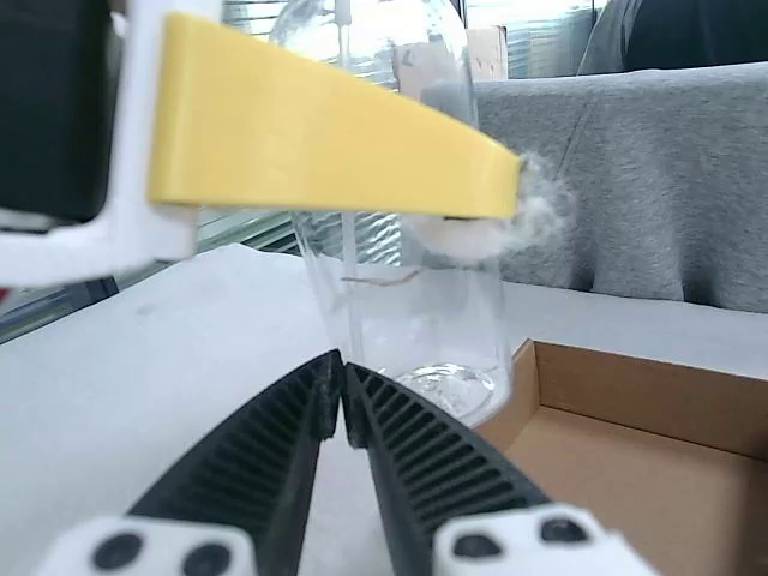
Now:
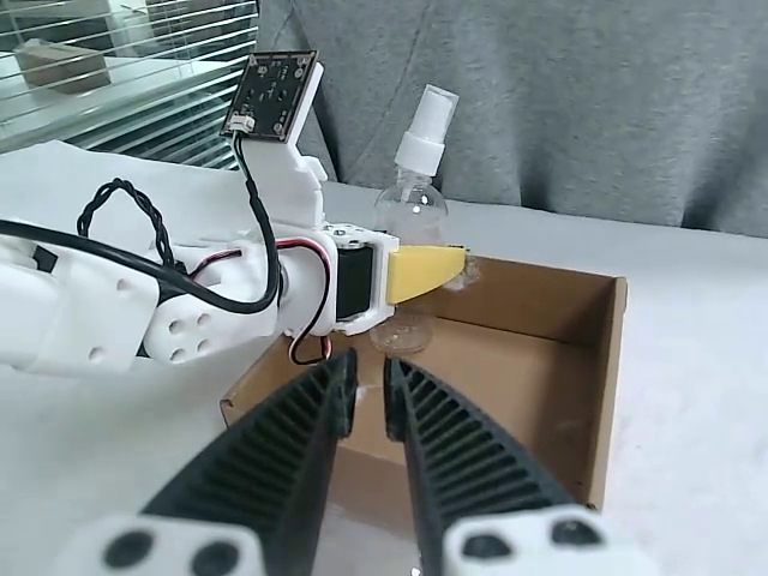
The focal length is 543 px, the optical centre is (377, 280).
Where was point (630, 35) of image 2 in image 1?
out of view
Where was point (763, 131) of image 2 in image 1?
out of view
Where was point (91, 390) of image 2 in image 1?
hidden
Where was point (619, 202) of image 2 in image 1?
out of view
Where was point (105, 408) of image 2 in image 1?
hidden
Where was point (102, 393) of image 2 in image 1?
hidden
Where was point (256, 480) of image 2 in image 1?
on the gripper
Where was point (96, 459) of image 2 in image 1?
hidden
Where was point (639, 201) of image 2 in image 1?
out of view
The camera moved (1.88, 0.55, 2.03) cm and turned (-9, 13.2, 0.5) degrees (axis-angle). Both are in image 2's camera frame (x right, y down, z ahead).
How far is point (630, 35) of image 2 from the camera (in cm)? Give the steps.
In image 1: out of view, so can't triangulate
Estimated depth ≈ 35.8 cm
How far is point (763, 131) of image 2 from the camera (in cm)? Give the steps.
In image 1: out of view, so can't triangulate
Estimated depth ≈ 36.0 cm
